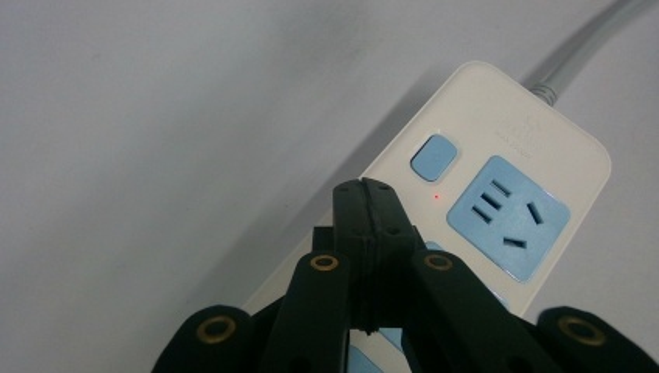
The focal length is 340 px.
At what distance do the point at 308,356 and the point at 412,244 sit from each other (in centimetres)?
3.9

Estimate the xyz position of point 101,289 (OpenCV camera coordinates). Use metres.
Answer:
(-0.089, 0.040, 0.131)

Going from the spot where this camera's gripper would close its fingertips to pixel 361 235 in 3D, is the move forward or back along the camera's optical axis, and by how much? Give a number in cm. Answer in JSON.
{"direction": "back", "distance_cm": 3.4}

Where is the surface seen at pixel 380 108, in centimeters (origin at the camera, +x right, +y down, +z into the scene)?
(2.4, -3.8, 16.1)

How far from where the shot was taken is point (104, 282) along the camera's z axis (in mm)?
132

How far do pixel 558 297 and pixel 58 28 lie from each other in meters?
0.261

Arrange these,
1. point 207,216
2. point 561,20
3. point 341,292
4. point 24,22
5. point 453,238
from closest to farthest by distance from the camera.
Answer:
point 341,292
point 453,238
point 207,216
point 24,22
point 561,20

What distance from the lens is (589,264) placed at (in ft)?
0.478

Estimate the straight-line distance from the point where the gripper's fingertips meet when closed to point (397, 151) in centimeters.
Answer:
2.7

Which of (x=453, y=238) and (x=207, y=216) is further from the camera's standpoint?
(x=207, y=216)

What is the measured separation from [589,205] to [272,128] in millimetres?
130

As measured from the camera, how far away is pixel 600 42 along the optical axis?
18.1cm

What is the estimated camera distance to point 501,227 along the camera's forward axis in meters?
0.117

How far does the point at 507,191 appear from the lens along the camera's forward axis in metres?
0.121

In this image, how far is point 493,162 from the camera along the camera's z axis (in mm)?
124

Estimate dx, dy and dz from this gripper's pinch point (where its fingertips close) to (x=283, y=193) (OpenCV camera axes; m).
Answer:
(-0.030, -0.005, 0.033)

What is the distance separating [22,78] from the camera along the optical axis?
0.507ft

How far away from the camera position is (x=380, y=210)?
0.285ft

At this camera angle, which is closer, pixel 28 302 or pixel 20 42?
pixel 28 302

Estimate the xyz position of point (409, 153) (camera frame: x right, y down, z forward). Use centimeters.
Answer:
(2.9, -1.2, 12.3)

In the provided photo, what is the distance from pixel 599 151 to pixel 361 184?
94 mm

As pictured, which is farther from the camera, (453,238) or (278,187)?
(278,187)

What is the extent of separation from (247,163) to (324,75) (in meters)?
0.057

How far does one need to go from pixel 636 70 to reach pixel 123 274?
0.266 m

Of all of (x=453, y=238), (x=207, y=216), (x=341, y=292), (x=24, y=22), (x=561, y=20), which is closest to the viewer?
(x=341, y=292)

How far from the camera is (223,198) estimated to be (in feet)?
0.473

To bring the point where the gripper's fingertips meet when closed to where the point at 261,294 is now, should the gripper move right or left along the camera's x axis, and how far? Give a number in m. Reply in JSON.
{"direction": "left", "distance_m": 0.027}
